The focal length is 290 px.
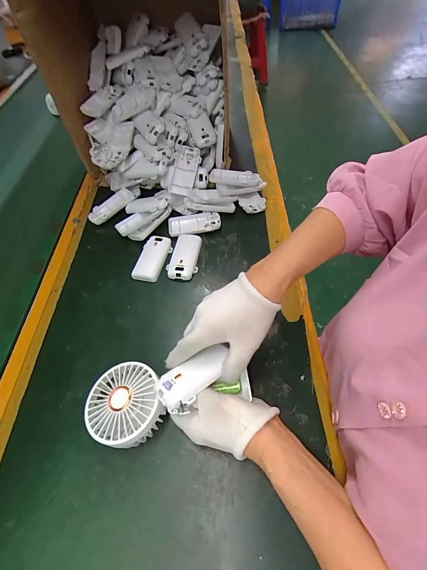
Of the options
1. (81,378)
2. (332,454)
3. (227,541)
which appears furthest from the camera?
(81,378)

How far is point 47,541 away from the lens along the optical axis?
0.283m

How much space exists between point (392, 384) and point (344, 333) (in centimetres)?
8.0

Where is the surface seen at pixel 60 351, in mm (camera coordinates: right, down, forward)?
(-217, 95, 407)

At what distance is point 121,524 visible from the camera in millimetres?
288

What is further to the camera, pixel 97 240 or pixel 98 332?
pixel 97 240

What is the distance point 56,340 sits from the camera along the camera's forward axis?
0.416m

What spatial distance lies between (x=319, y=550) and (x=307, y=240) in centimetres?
28.0

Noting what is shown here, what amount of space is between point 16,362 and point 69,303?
0.107 m

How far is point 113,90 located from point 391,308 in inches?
25.41

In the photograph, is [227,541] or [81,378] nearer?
[227,541]

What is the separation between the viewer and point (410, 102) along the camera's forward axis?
205.4 centimetres

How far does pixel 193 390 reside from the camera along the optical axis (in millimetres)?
300

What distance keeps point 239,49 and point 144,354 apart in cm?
124.9

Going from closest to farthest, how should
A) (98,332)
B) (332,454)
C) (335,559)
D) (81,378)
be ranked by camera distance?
1. (335,559)
2. (332,454)
3. (81,378)
4. (98,332)

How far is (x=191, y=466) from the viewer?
0.319m

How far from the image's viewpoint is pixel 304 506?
0.811 ft

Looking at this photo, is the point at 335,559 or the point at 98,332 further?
the point at 98,332

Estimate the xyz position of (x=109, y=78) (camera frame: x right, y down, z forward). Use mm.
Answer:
(-211, -419, 581)

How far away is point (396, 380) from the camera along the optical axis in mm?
230

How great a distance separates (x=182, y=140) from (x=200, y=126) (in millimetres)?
44

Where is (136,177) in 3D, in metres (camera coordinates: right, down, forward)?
(-0.152, -0.212, 0.564)

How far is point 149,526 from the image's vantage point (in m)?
0.288
